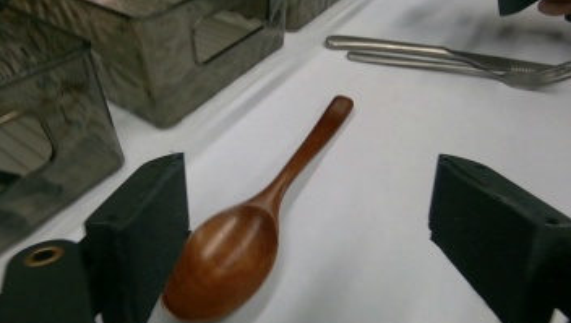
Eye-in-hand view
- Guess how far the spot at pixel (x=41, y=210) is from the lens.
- ~17.3 centimetres
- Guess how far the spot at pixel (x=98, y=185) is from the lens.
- ~19.9 centimetres
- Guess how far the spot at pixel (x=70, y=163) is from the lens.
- ~17.6 centimetres
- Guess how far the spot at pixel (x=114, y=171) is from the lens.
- ~20.5 centimetres
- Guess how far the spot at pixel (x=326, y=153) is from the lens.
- ~22.7 centimetres
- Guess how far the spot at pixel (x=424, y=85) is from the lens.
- ~28.6 centimetres
